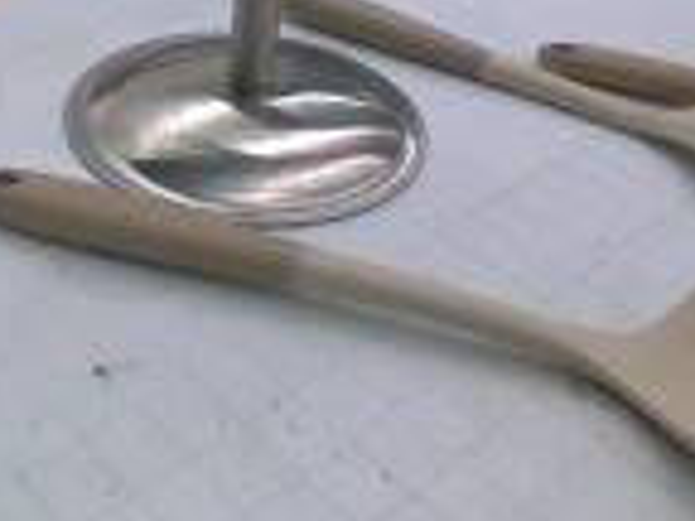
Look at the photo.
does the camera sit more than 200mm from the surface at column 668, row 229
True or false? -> true
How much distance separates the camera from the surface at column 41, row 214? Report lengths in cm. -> 35.0cm
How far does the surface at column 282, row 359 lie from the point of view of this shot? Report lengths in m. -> 0.330m
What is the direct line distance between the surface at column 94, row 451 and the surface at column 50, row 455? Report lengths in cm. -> 1.2cm
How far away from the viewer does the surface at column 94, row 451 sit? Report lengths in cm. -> 29.2cm
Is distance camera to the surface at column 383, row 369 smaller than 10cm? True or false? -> false
